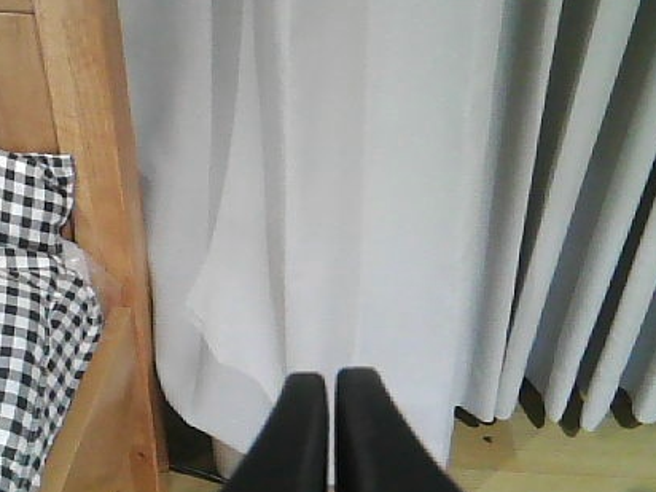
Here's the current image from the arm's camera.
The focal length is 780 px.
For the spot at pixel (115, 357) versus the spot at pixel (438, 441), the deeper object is the spot at pixel (438, 441).
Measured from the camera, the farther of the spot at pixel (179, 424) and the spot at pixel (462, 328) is the spot at pixel (179, 424).
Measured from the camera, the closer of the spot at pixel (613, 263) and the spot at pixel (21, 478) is the spot at pixel (21, 478).
